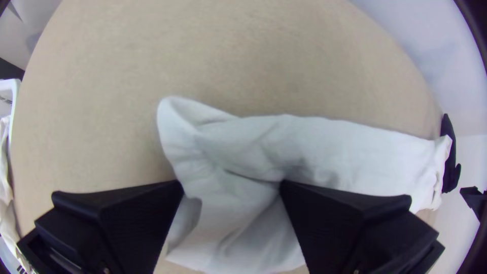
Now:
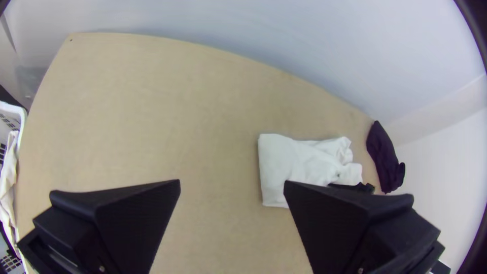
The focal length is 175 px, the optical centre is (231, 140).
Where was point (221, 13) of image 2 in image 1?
out of view
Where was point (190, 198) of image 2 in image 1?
hidden
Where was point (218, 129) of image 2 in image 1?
[372, 100]
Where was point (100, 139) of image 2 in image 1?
[144, 105]
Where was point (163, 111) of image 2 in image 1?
[298, 49]
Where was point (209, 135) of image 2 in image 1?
[365, 108]
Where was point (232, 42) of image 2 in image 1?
out of view
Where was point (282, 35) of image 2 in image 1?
out of view
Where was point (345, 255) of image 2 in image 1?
on the gripper
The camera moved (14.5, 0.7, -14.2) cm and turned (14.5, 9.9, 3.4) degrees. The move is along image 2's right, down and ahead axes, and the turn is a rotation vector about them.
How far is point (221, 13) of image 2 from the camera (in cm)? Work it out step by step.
In image 1: out of view, so can't triangulate
Depth by eye ≈ 29.0 cm
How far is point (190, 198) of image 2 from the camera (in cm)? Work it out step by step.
In image 1: hidden, so can't triangulate
Depth by eye ≈ 26.4 cm
